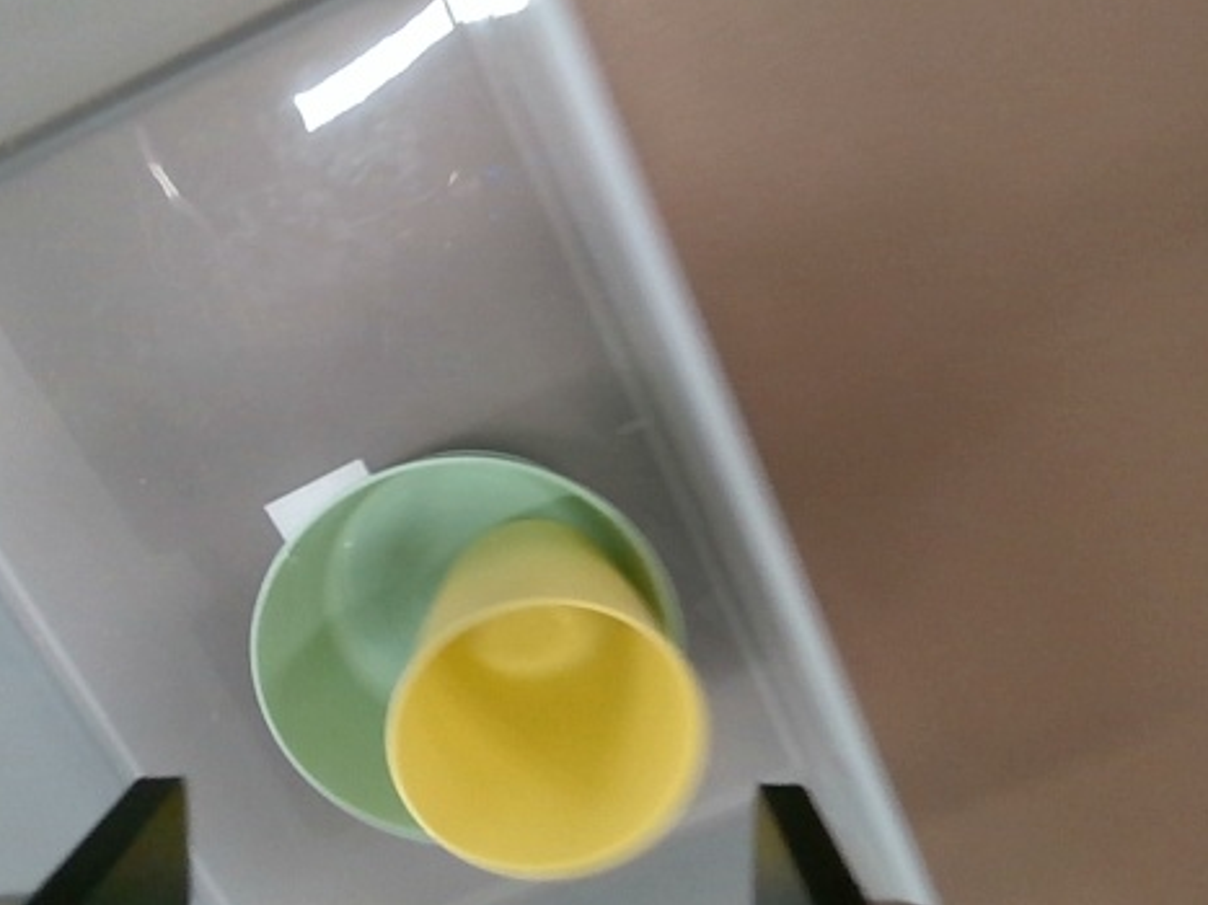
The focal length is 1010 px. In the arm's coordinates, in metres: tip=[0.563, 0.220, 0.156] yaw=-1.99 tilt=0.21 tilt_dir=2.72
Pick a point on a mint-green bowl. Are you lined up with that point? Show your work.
Mint-green bowl: pixel (337, 634)
Where the gripper would land: (494, 595)
Gap right in the image ≈ -0.057 m
Gap up in the image ≈ -0.053 m
Image right, in the arm's axes = (cos(yaw), sin(yaw)) = (cos(-1.99), sin(-1.99)) = (-0.407, -0.913)
Image up, in the arm's axes = (-sin(yaw), cos(yaw)) = (0.913, -0.407)
Move = gap right · image right + gap up · image up = -0.057 · (-0.407, -0.913) + (-0.053) · (0.913, -0.407) = (-0.025, 0.074) m
Target = tip + move = (0.563, 0.220) + (-0.025, 0.074) = (0.538, 0.294) m
Distance to move = √((-0.025)² + 0.074²) = 0.078 m
Lined up (within 0.02 m)? 0.078 ≥ 0.02, so no
